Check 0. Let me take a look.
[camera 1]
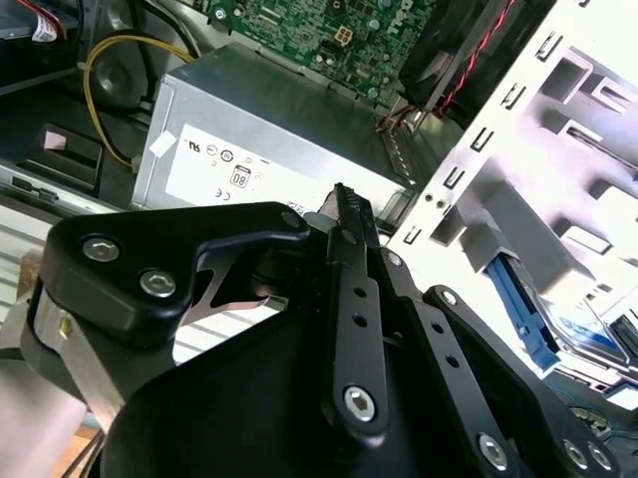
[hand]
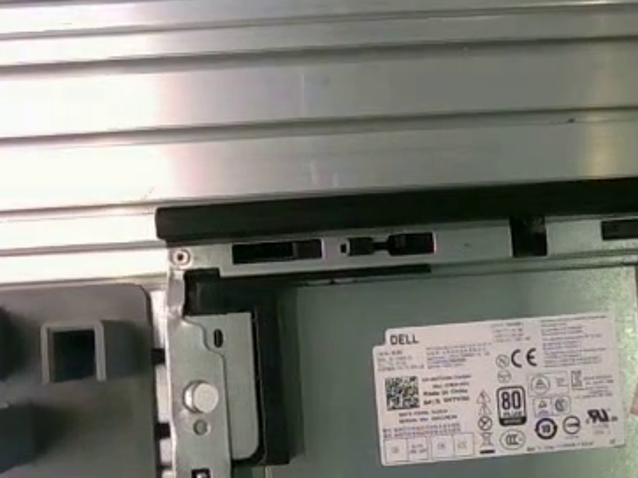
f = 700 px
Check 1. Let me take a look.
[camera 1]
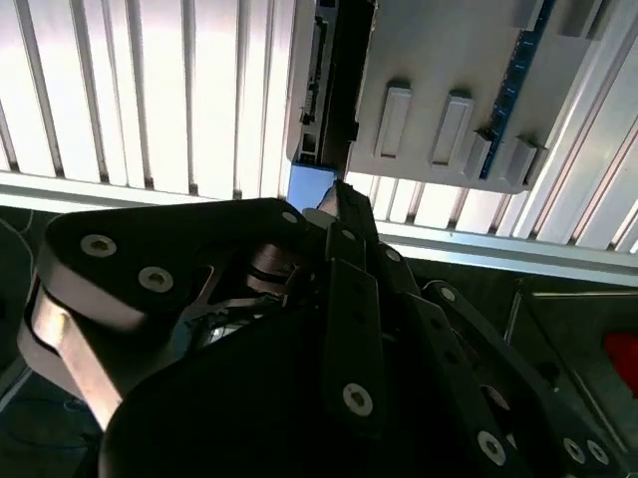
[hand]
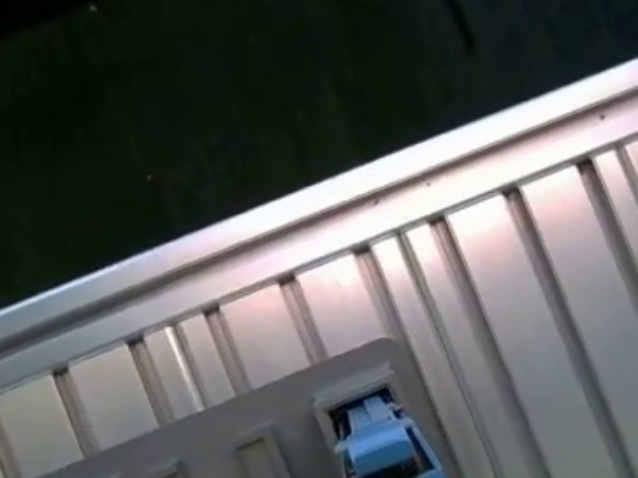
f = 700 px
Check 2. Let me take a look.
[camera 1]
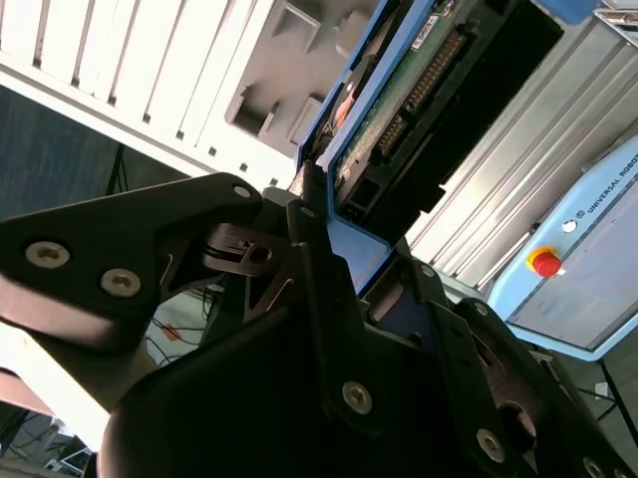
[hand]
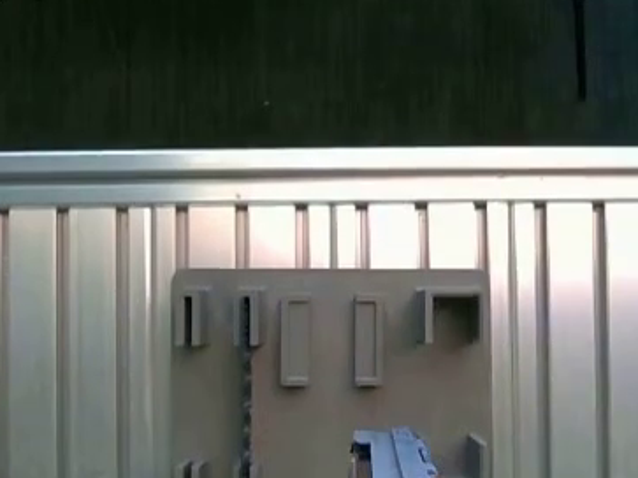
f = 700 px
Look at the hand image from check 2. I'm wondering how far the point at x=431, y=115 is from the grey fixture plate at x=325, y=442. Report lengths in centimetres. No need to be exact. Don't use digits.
ninety-six centimetres
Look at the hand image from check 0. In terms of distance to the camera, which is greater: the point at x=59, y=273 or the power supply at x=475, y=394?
the point at x=59, y=273
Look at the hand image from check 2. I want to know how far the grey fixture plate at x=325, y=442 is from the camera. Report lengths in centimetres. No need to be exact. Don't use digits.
forty-four centimetres
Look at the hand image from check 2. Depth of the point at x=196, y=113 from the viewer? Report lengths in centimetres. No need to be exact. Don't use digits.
one hundred thirty-two centimetres
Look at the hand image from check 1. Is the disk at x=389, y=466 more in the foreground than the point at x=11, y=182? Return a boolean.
true
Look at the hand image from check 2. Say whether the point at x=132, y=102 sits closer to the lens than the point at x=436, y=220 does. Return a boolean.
false
